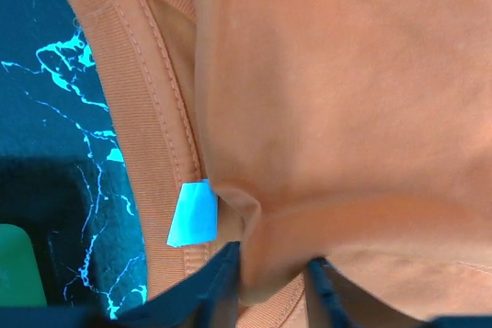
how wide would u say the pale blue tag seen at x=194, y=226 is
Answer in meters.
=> 0.017
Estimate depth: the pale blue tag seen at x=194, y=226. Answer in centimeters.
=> 14.6
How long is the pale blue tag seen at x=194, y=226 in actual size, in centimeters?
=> 2.6
